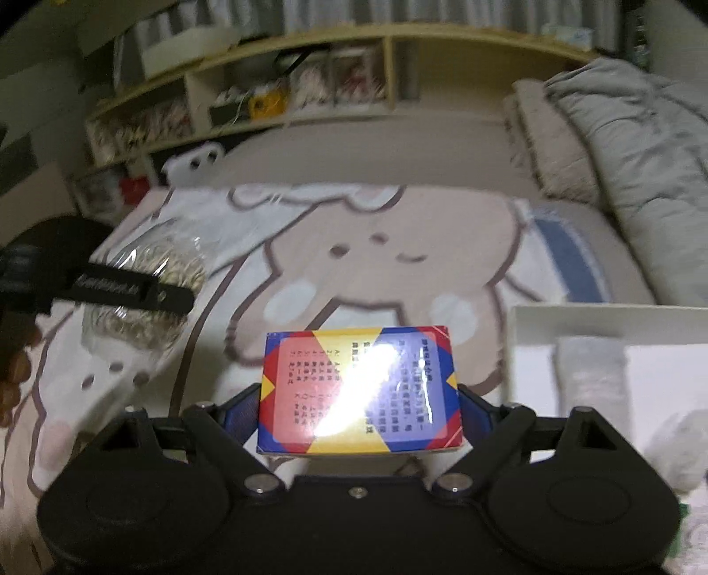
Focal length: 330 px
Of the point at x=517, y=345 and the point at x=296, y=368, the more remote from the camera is the point at x=517, y=345.
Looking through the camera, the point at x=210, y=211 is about 487 millimetres away.
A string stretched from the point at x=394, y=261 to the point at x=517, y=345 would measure 172 millimetres.
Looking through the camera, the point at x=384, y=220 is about 431 millimetres away.
